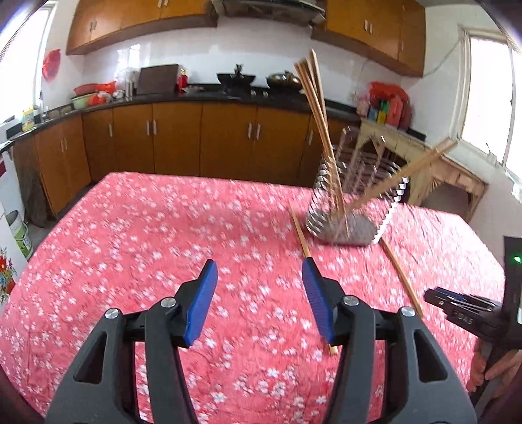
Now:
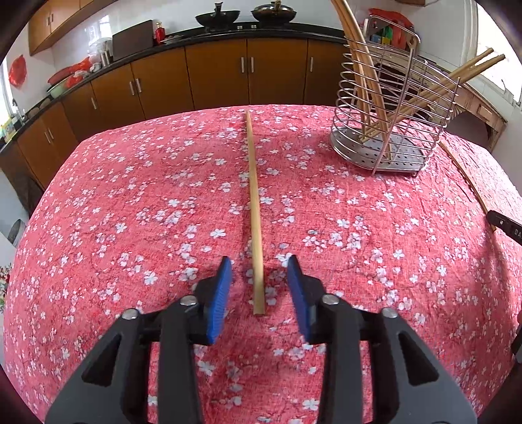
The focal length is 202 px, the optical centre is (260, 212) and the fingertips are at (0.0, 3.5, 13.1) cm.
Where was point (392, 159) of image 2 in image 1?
[348, 236]
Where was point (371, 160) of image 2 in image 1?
[331, 236]
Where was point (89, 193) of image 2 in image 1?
[126, 224]
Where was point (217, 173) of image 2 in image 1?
[226, 233]
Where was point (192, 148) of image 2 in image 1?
[209, 211]
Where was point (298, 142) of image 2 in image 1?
[283, 218]
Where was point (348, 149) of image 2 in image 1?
[315, 228]
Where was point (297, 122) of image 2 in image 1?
[285, 203]
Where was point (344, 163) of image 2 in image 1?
[312, 237]
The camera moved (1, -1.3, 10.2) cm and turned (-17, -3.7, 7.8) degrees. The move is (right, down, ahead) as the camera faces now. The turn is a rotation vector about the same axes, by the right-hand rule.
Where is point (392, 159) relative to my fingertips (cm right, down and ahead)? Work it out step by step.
In image 1: (348, 236)
Lens distortion: too large to triangulate
Estimated depth ≈ 19.2 cm
Right of the camera ≈ 15.3 cm
Down from the camera ≈ -6.1 cm
Offset = (right, down, depth) − fingertips = (15.3, -6.1, 19.2) − (0.0, 3.5, 13.1) = (15.3, -9.6, 6.1) cm
Would the fingertips close on that exact spot? no
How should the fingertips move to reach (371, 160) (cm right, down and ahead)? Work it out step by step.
In image 1: (331, 236)
Lens distortion: too large to triangulate
Estimated depth ≈ 19.0 cm
Right of the camera ≈ 12.0 cm
Down from the camera ≈ -5.6 cm
Offset = (right, down, depth) − fingertips = (12.0, -5.6, 19.0) − (0.0, 3.5, 13.1) = (12.0, -9.1, 5.9) cm
Would the fingertips close on that exact spot? no
